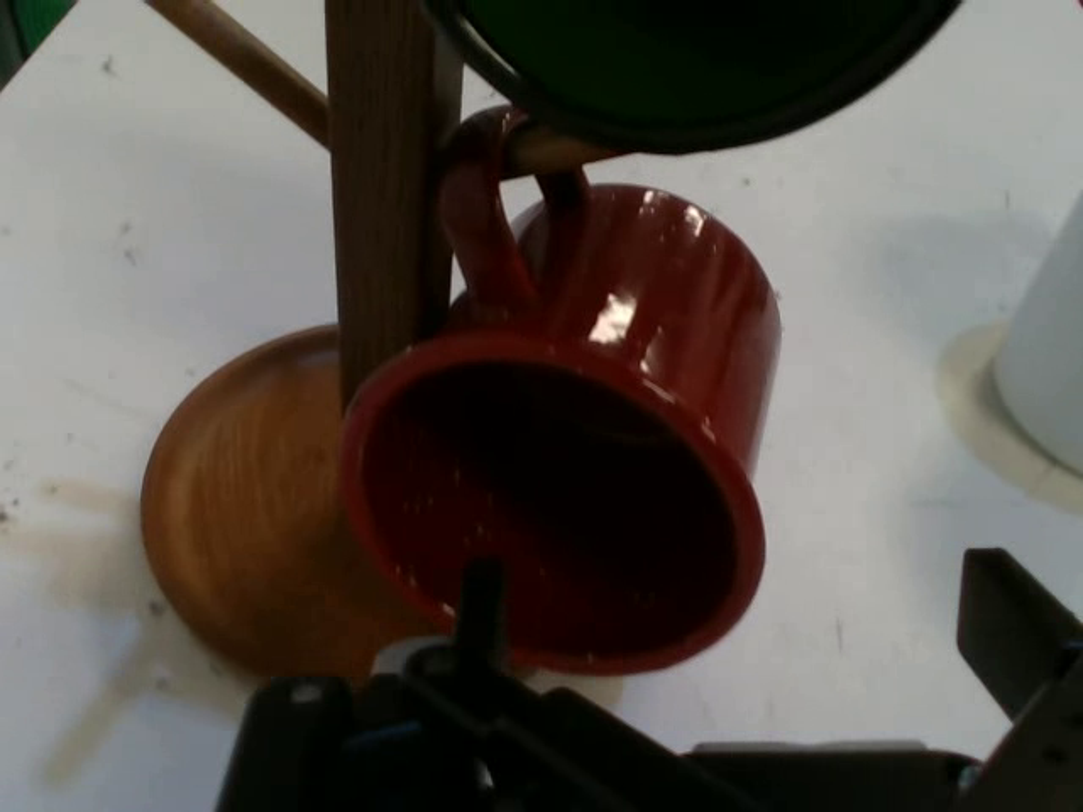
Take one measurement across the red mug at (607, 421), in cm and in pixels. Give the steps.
Real span ≈ 7.4 cm
Edges: (412, 348), (751, 476)
Span in the image = √((751 - 412)² + (476 - 348)²) = 362 px
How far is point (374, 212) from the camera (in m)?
0.230
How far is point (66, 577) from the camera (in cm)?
30.9
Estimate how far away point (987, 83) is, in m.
0.588
